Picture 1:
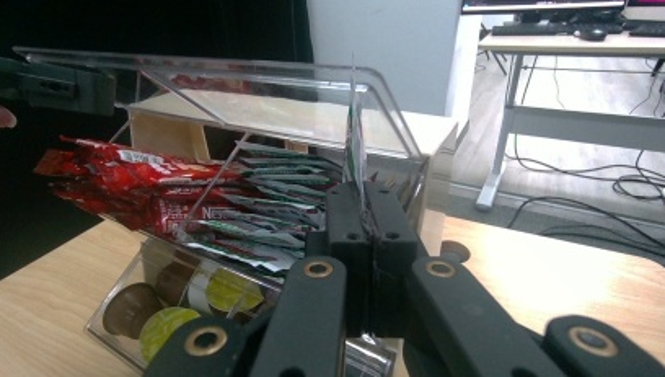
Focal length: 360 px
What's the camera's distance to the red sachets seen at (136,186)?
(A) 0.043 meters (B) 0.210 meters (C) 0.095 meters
(B)
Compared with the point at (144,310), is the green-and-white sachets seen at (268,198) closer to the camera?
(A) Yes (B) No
(A)
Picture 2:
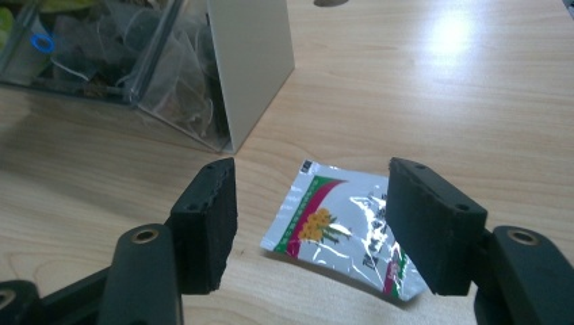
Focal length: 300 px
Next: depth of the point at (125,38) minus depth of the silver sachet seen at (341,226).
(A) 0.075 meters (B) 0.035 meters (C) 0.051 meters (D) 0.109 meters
(C)
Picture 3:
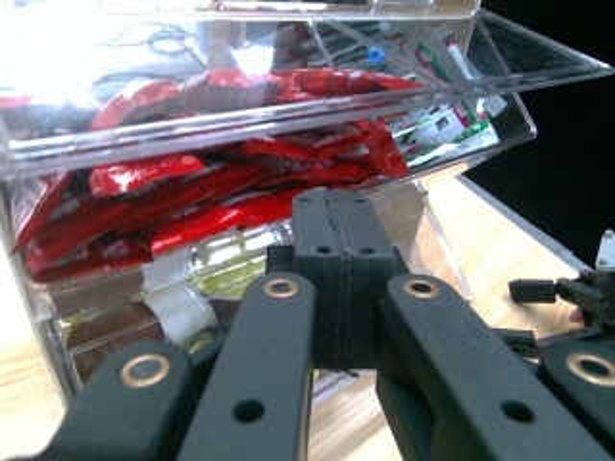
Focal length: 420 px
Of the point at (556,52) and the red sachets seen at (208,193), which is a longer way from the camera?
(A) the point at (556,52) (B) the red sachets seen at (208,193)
(A)
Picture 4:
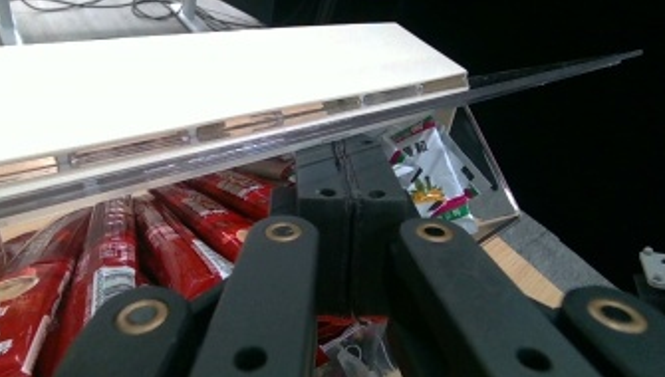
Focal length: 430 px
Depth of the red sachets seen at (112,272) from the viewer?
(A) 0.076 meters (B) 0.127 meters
(B)
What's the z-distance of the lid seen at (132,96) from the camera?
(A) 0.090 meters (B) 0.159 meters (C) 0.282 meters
(B)
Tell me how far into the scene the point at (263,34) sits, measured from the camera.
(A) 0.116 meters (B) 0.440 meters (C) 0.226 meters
(C)
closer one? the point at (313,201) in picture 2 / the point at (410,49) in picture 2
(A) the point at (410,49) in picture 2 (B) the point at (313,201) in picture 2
(B)
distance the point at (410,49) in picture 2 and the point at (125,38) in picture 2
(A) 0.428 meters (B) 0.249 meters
(B)
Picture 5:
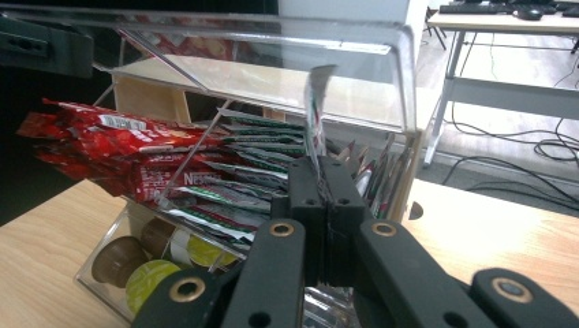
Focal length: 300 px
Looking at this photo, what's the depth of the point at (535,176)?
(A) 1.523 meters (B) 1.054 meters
(A)
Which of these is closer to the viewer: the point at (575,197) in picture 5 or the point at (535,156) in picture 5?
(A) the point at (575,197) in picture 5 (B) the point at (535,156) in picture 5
(A)
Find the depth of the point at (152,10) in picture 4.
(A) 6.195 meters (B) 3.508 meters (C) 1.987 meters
(C)
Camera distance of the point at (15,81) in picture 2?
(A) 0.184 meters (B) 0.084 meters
(A)
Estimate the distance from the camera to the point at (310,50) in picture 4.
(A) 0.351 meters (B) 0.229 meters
(B)
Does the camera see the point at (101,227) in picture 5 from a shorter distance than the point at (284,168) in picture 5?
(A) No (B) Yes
(A)
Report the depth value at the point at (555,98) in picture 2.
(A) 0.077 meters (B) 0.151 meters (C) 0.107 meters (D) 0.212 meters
(D)
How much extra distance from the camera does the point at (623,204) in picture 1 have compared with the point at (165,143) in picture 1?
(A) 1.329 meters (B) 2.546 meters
(A)
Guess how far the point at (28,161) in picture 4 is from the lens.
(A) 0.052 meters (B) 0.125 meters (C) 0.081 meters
(B)
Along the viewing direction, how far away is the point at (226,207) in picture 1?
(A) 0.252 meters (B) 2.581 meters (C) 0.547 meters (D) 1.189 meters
(A)
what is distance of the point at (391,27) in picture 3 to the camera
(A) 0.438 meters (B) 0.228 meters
(B)
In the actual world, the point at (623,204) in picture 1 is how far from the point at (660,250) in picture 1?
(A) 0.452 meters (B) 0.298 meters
(B)
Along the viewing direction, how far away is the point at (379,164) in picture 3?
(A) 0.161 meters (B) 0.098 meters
(A)
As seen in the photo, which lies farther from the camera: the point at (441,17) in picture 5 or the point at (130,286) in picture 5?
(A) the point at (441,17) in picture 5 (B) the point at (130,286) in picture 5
(A)
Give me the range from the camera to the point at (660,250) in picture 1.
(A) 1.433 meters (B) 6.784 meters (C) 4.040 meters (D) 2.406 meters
(A)
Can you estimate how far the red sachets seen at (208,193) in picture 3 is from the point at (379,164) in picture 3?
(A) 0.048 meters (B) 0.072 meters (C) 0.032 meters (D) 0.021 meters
(B)
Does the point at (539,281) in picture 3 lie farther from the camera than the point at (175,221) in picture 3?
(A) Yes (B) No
(A)
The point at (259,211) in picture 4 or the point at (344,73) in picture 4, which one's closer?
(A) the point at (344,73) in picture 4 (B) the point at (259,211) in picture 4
(B)
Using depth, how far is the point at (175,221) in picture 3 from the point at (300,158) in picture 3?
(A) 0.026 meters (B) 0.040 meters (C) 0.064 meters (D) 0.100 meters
(B)
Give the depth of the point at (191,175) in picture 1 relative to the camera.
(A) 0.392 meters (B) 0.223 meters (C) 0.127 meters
(B)
